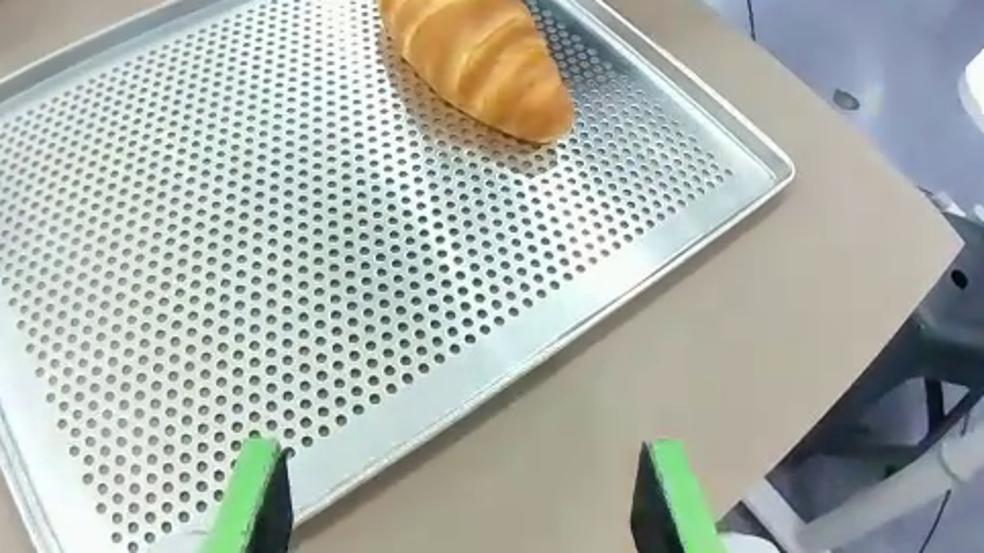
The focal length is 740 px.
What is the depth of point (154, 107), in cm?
37.3
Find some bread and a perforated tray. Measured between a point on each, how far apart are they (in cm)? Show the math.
Bread: pixel (470, 39), depth ≈ 36.0 cm
Perforated tray: pixel (217, 229), depth ≈ 33.4 cm
Offset across the image ≈ 15.3 cm
Depth offset = 36.0 - 33.4 = 2.6 cm
Total distance = √(offset across the image² + depth offset²) = √(15.3² + 2.6²) = 15.5 cm
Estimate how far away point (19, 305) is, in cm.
30.2
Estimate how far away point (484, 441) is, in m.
0.291
